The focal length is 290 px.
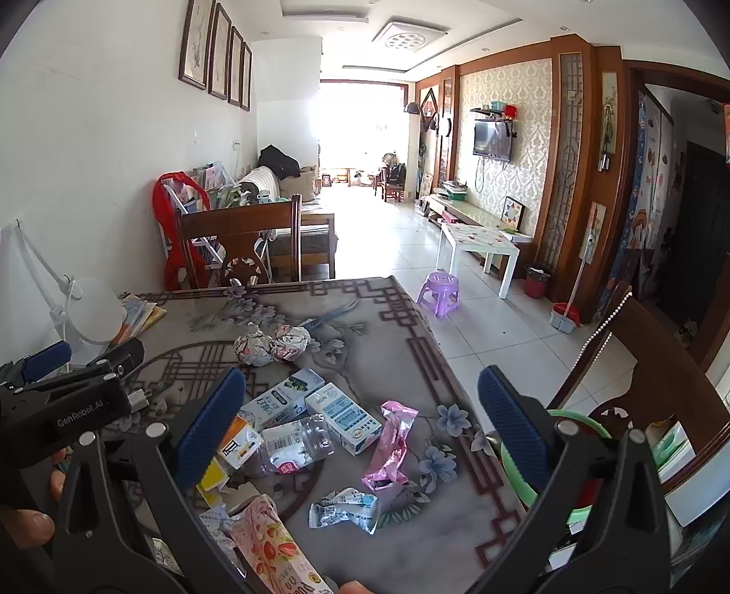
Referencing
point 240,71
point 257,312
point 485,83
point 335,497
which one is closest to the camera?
point 335,497

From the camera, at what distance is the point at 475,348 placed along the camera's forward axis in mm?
1648

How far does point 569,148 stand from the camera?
1643 millimetres

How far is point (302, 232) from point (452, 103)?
2.934 metres

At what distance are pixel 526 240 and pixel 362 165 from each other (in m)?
3.588

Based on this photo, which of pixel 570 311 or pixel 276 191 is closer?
pixel 570 311

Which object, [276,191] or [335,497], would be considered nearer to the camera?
[335,497]

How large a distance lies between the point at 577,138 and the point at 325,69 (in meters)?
3.795

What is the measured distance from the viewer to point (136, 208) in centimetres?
76.3

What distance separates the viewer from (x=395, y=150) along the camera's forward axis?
4.736m

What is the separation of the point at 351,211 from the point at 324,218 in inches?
89.69

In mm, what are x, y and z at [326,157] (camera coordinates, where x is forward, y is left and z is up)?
(4727, 691, 2518)

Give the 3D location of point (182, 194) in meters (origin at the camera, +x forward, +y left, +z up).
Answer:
(1.058, 0.840, 0.466)

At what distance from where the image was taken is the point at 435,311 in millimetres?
1965

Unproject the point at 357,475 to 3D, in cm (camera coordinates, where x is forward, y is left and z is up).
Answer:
(32.9, 0.9, -23.8)

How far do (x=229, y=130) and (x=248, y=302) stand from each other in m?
2.008

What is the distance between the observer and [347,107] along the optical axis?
4.283 meters

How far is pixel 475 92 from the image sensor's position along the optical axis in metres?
2.729

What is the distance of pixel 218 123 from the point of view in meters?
1.617

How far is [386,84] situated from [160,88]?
4615mm

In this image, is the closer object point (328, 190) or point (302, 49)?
point (302, 49)

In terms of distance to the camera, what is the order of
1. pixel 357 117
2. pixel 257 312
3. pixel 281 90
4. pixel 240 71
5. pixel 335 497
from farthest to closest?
pixel 357 117, pixel 281 90, pixel 240 71, pixel 257 312, pixel 335 497

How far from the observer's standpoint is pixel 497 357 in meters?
1.574
